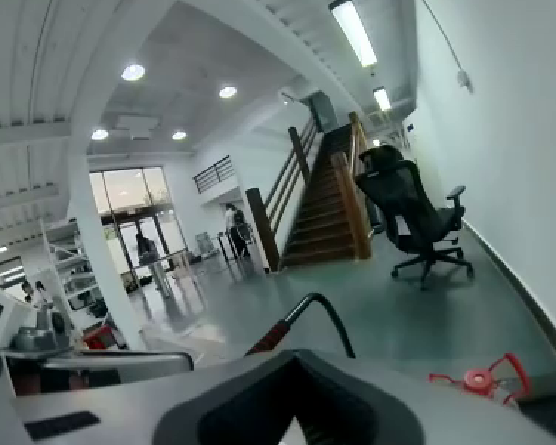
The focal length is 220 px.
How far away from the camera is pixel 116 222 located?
276.88 inches

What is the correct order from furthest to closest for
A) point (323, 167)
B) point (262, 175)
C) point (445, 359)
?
point (323, 167), point (262, 175), point (445, 359)

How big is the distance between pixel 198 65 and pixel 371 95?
453.2 cm

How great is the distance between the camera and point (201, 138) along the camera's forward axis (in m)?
8.744

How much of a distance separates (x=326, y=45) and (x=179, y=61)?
175.84 inches

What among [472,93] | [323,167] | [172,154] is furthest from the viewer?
[172,154]

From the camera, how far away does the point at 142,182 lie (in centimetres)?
795.2

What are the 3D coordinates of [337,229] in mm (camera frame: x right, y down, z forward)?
(897, 104, 3247)

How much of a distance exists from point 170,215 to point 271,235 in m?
5.887

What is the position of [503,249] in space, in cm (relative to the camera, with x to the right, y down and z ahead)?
(157.0, 14.4, 110.6)

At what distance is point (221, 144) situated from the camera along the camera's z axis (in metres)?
8.527

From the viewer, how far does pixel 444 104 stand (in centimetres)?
178.3

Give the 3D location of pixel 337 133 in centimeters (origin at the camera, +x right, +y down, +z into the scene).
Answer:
(169.2, -259.7, 613.1)

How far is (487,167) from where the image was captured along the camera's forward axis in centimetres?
117.7

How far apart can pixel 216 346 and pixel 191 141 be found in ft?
28.767

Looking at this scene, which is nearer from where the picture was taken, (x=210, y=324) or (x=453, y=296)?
(x=453, y=296)

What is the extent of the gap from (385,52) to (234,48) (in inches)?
163.19

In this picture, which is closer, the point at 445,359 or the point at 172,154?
the point at 445,359

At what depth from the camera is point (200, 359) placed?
150.2 centimetres

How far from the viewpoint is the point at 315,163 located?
555.2cm

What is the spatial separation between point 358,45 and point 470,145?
1.493 metres

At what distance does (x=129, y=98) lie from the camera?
18.062 feet

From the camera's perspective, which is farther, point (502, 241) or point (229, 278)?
point (229, 278)
